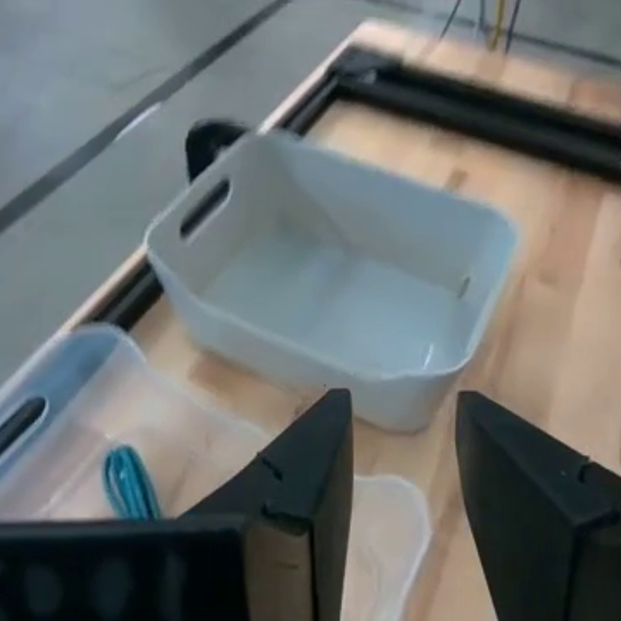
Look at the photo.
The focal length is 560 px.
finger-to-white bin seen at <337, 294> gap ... 0.290 m
